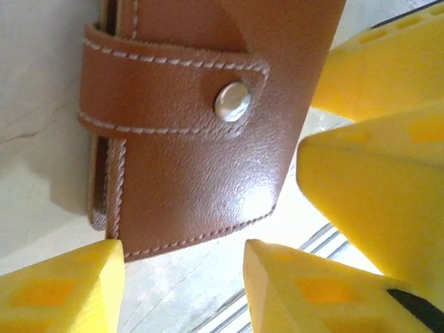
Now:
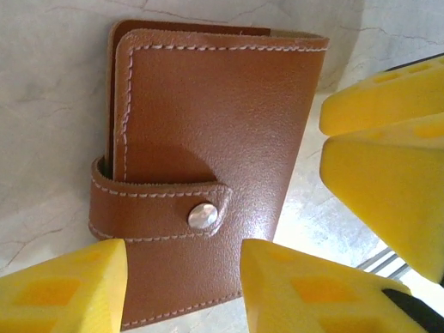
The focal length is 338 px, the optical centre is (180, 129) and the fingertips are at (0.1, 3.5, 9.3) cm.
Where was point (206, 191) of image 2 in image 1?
[240, 66]
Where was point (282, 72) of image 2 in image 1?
out of view
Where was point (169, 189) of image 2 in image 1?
[195, 55]
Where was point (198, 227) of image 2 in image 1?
[225, 119]
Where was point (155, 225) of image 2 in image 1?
[173, 109]
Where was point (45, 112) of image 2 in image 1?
out of view
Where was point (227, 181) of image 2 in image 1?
[263, 57]
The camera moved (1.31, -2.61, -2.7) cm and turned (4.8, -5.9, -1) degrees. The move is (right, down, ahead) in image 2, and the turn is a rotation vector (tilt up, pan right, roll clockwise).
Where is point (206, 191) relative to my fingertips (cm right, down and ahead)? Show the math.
Match in image 1: (240, 66)
Lens distortion: small
Corrected for the turn = (240, 66) rotated by (-4.8, 5.9, 1) degrees = (277, 95)
Parallax in y = 95 - 191 = -96 px
Pixels from centre = 95 - 129 = -34 px
Depth = (focal length × move down - pixels from centre × move ahead) / parallax = (338 × (-2.61) - (-34) × (-2.7)) / (-96) = (-882.18 - 91.8) / (-96) = -973.98 / (-96) = 10.1 cm
Right of the camera = (x - centre x) × depth / focal length = (206 - 180) × 10.1 / 338 = 0.8 cm
Down from the camera = (y - centre y) × depth / focal length = (191 - 129) × 10.1 / 338 = 1.9 cm
Offset = (right, down, depth) - fingertips = (0.8, 1.9, 10.1) - (0.1, 3.5, 9.3) = (0.7, -1.6, 0.8) cm
Between the fingers? maybe
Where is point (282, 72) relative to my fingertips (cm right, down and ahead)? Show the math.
Match in image 1: out of view, so can't triangulate
Depth by eye ≈ 10.0 cm
Right of the camera = (x - centre x) × depth / focal length = (282 - 180) × 10.0 / 338 = 3.0 cm
Down from the camera = (y - centre y) × depth / focal length = (72 - 129) × 10.0 / 338 = -1.7 cm
Offset = (right, down, depth) - fingertips = (3.0, -1.7, 10.0) - (0.1, 3.5, 9.3) = (2.9, -5.2, 0.7) cm
Between the fingers? no
